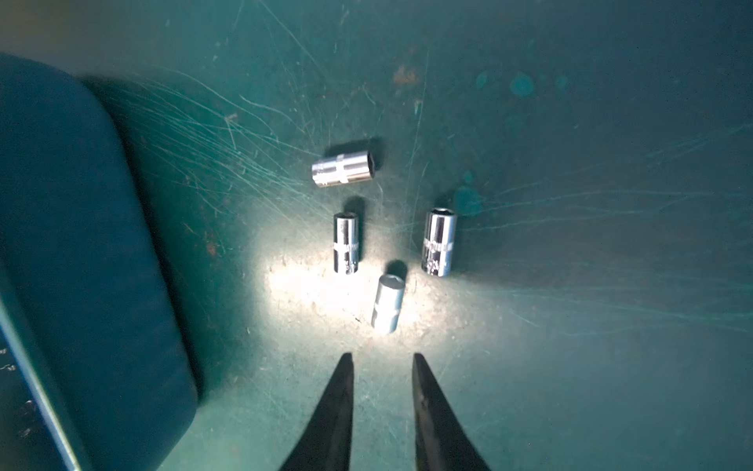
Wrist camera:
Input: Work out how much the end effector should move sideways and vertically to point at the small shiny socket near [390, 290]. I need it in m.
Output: right by 0.006 metres, up by 0.011 metres
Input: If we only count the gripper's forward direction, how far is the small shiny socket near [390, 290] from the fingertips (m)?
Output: 0.033 metres
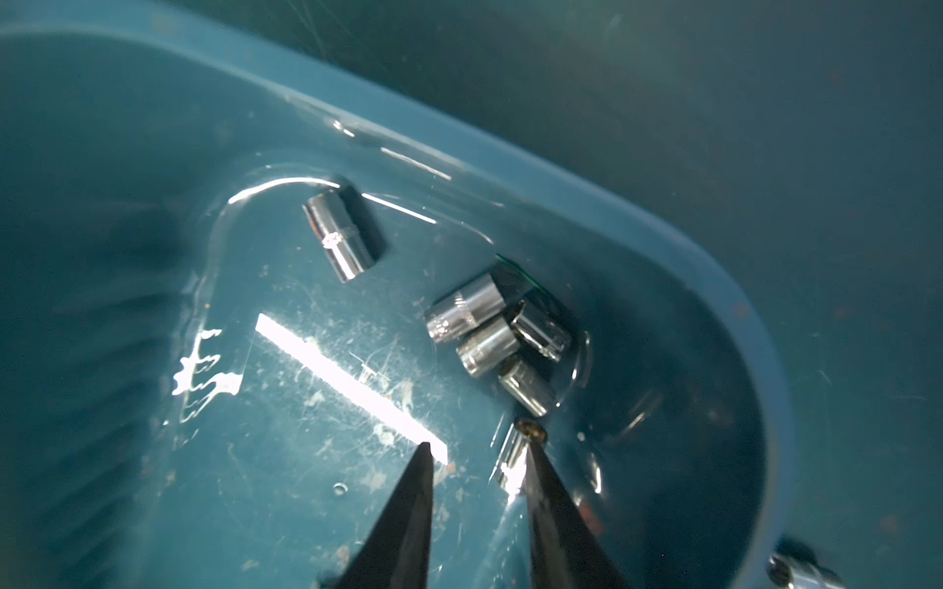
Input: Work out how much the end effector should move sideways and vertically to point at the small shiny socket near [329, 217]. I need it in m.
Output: left by 0.044 metres, up by 0.060 metres
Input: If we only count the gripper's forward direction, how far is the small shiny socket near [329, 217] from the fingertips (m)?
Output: 0.036 metres
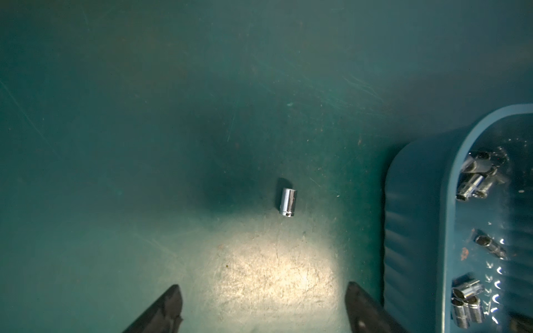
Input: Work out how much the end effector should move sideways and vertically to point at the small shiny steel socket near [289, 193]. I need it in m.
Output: right by 0.020 metres, up by 0.007 metres
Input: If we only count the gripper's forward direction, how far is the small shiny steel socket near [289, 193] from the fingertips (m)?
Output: 0.063 metres
